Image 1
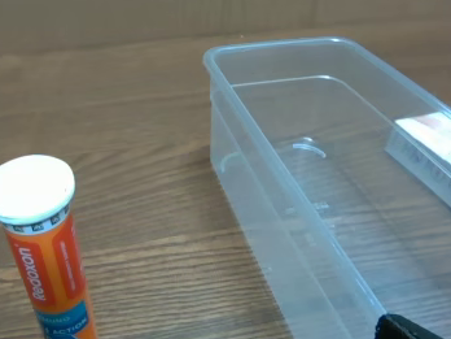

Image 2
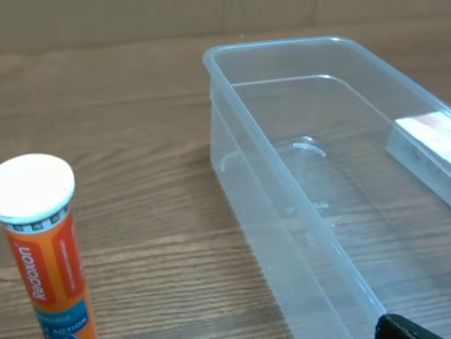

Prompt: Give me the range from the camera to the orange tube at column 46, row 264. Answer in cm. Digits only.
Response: 15.6

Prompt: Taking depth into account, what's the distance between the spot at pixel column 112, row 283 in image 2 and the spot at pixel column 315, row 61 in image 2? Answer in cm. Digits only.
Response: 24.5

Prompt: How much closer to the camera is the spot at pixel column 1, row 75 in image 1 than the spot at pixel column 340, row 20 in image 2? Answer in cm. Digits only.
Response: 19.1

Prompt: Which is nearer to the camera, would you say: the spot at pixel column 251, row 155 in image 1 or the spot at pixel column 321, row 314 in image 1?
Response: spot at pixel column 321, row 314 in image 1

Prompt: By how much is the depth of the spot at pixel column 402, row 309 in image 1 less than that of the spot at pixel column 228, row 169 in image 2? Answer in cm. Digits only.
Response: 4.8

